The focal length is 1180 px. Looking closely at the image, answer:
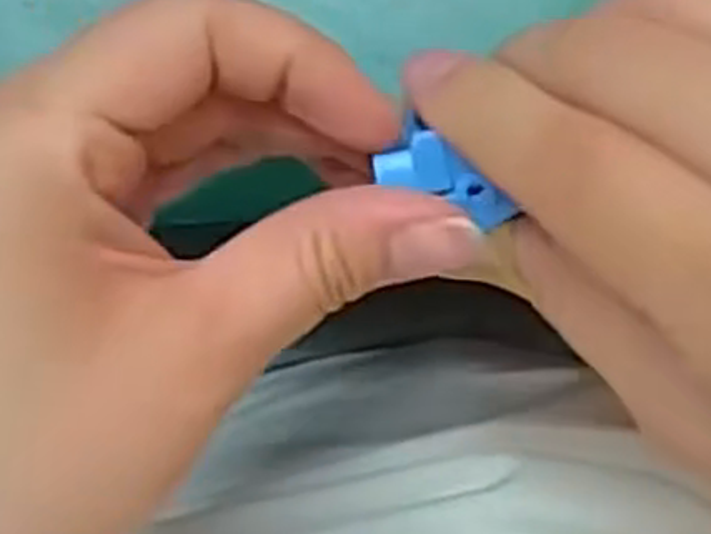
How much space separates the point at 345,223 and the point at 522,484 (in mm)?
133

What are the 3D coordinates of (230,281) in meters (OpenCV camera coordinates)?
(-0.021, 0.002, 0.200)

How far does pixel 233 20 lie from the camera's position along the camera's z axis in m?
0.20

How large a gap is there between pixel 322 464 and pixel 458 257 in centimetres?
14.9

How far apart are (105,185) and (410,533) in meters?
0.16

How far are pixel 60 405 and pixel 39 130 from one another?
43 millimetres

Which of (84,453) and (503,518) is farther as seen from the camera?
(503,518)

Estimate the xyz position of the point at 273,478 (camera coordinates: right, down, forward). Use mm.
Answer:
(-23, 59, 342)

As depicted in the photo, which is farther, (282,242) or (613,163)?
(282,242)

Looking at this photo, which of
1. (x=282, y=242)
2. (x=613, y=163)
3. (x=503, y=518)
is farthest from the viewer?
(x=503, y=518)

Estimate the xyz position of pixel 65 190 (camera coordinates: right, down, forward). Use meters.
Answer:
(-0.046, -0.012, 0.185)

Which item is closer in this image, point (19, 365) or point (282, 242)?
point (19, 365)

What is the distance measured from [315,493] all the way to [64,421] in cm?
15.6

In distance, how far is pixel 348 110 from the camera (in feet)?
0.67

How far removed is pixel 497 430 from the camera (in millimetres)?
325

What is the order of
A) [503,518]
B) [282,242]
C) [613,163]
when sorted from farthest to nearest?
[503,518] > [282,242] > [613,163]

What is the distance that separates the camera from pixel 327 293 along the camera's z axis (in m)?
0.21

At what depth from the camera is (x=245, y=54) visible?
19.7 cm

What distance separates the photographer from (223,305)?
199 mm

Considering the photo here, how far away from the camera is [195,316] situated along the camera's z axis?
19.7cm

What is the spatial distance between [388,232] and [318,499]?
143 mm

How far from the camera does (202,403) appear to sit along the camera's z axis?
19.9cm

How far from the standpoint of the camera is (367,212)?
0.21m
